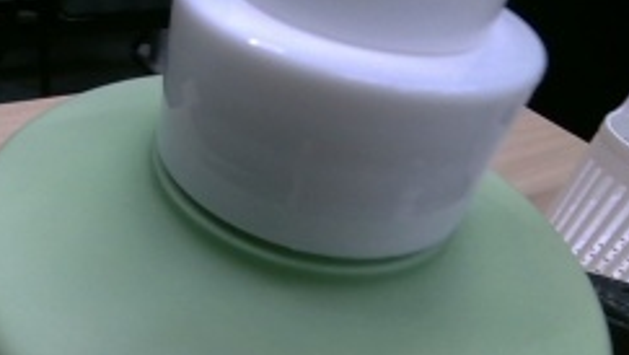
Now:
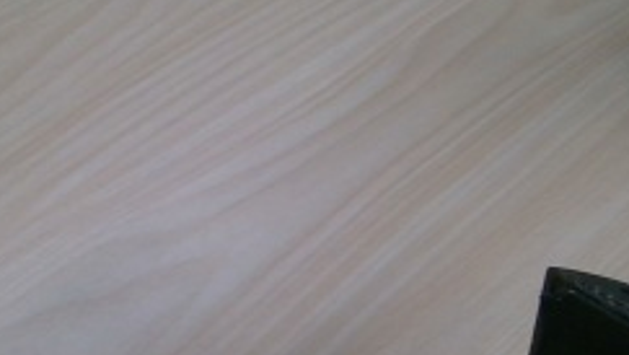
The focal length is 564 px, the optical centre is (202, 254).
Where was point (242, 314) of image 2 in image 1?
out of view
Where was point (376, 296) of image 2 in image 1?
out of view
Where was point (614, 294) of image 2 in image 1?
on the gripper
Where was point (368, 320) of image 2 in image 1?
out of view
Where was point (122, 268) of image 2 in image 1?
out of view
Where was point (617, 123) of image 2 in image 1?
out of view
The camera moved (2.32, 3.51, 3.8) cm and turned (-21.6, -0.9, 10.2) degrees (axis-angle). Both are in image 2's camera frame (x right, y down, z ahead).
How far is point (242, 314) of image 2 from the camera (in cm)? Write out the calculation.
Same point in image 1: out of view, so can't triangulate
Depth by eye: about 18.9 cm
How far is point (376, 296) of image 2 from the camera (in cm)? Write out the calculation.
Same point in image 1: out of view, so can't triangulate
Depth by eye: about 19.3 cm
